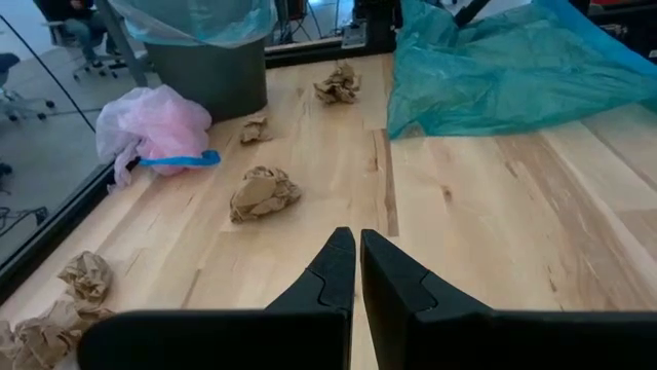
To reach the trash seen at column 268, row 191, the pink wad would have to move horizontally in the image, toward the right.
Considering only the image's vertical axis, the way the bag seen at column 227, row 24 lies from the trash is up.
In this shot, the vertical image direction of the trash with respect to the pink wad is down.
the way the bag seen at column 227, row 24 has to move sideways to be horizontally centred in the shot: right.
